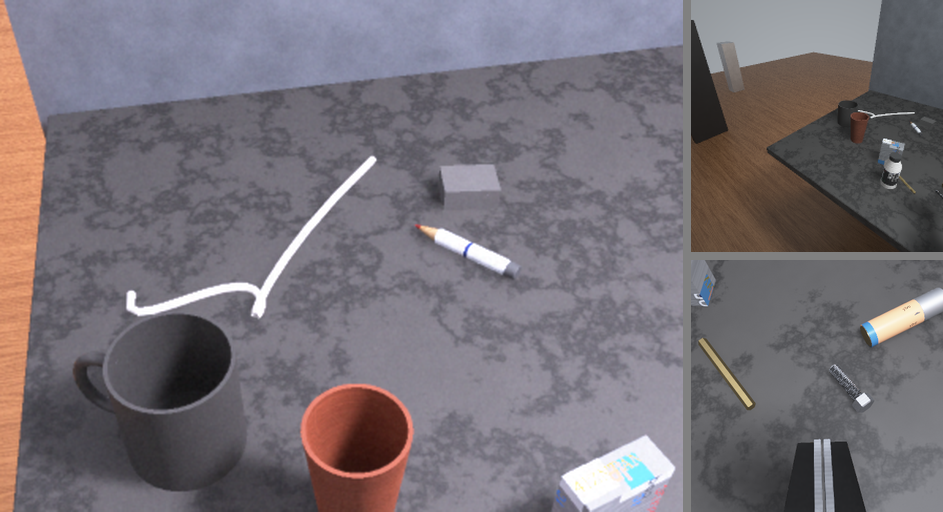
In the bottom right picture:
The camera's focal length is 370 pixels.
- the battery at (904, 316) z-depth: 26.2cm
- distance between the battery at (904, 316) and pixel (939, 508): 13.0cm
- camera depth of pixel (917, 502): 22.9cm
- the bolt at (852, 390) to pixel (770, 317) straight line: 9.5cm
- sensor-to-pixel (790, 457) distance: 24.9cm
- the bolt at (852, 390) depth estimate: 25.3cm
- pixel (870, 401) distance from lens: 24.7cm
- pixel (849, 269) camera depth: 30.7cm
